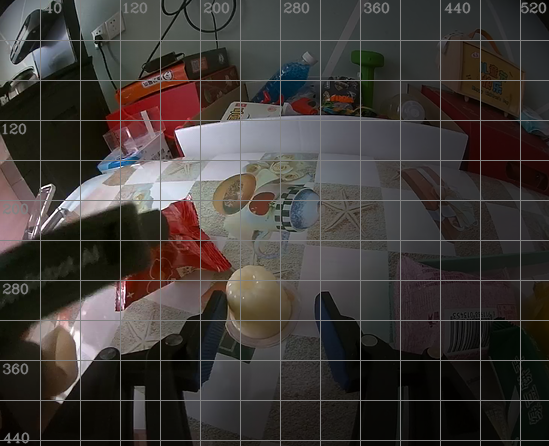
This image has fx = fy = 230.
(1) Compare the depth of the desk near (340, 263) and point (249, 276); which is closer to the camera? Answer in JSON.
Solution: {"answer": "point (249, 276)"}
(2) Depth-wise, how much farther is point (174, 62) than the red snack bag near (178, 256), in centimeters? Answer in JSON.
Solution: {"answer_cm": 21.9}
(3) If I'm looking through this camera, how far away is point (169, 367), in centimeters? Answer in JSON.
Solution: {"answer_cm": 5.7}
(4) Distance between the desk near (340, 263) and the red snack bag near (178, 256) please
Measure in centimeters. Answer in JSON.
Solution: {"answer_cm": 10.5}
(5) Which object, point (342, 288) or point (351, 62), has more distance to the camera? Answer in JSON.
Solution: {"answer": "point (351, 62)"}
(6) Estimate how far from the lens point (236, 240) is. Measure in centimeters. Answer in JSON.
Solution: {"answer_cm": 17.8}
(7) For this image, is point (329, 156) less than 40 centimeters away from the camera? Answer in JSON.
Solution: {"answer": true}
